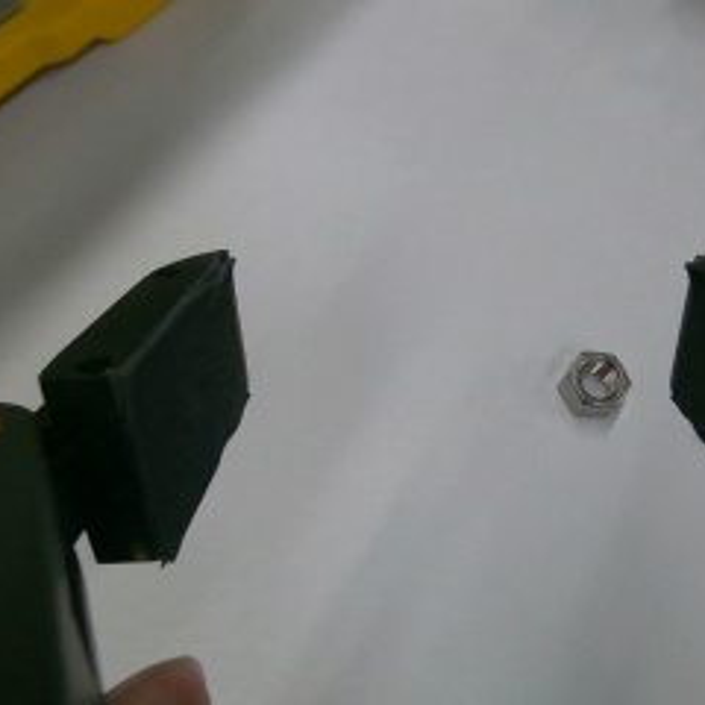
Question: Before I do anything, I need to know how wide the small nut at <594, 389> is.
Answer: 23 mm

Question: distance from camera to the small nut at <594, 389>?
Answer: 230 mm

